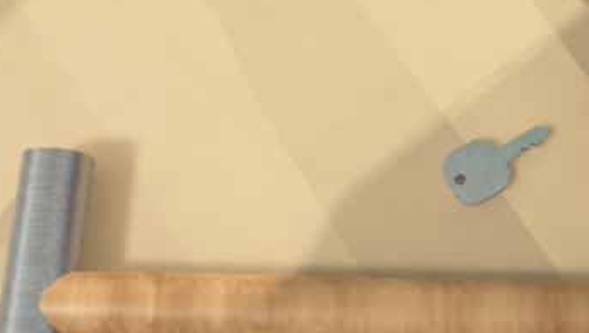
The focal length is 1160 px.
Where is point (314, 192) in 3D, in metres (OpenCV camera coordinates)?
(0.008, 0.010, 0.442)

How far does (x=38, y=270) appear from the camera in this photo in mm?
422

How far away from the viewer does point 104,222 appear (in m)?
0.451

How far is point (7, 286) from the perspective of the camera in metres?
0.424

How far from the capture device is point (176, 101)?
0.460 meters

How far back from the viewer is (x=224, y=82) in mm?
459

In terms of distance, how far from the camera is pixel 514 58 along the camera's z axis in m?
0.444

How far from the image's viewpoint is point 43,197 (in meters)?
0.429

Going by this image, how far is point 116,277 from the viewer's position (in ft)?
1.385

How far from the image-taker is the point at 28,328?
16.40 inches
